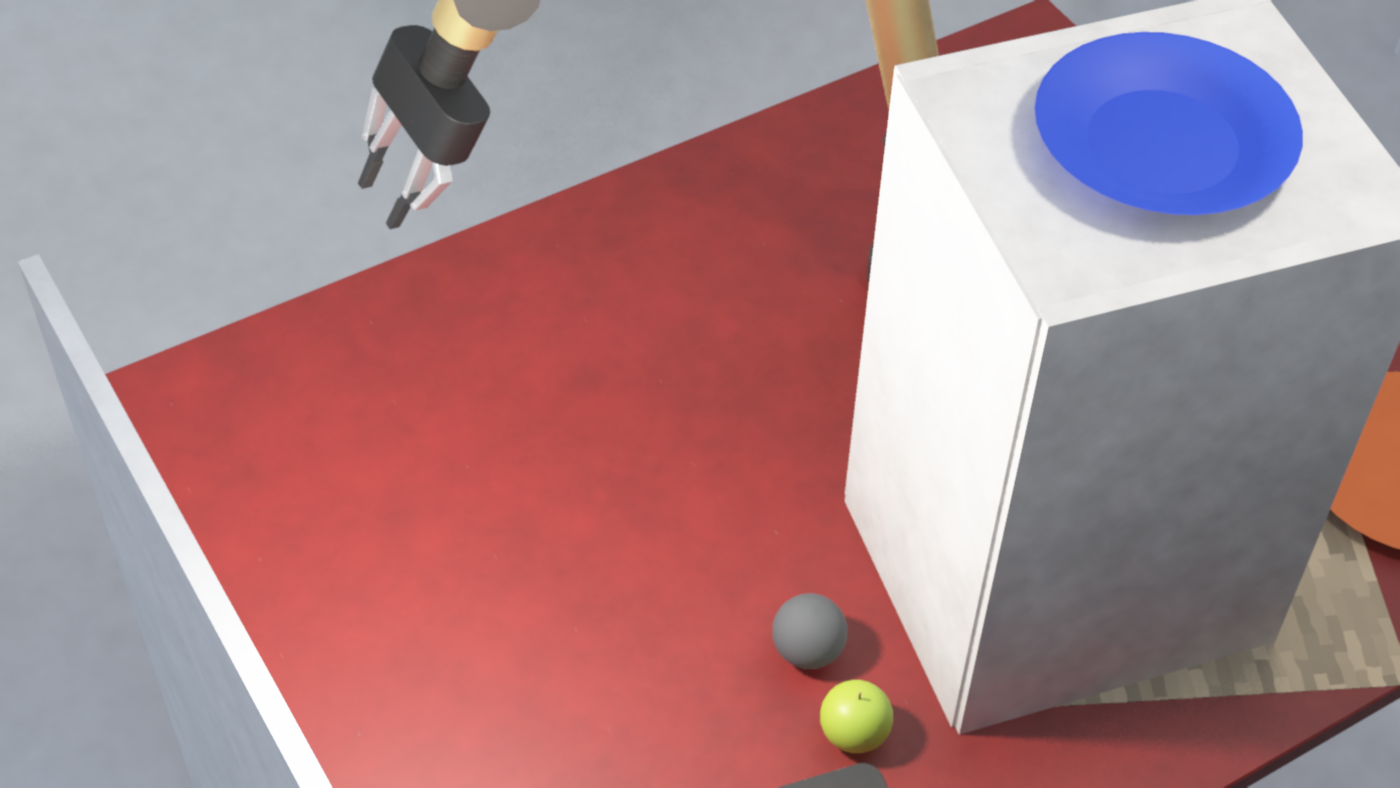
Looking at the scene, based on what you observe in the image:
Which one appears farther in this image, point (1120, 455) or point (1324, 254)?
point (1120, 455)

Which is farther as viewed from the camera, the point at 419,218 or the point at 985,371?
the point at 419,218

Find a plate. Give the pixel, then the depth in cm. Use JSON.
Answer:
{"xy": [1169, 123], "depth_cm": 156.1}

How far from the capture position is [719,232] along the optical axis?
7.326ft

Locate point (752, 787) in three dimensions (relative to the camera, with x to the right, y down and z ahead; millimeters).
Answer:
(45, 337, 1812)

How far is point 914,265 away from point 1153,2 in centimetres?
235.4

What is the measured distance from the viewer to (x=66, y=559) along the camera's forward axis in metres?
3.009

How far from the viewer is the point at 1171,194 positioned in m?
1.512

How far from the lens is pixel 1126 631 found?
1805 millimetres

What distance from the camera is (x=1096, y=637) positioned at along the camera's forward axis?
179.6 cm

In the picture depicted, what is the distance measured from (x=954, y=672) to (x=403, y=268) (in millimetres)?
748

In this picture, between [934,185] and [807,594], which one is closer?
[934,185]

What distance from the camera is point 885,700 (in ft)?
5.948

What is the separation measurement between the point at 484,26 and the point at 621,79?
1937mm

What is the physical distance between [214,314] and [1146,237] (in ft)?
6.934

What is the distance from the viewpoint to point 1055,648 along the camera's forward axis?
5.861 ft

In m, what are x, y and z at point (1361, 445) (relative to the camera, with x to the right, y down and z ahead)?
(0.644, 0.050, 2.058)

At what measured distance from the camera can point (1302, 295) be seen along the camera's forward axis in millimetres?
1507
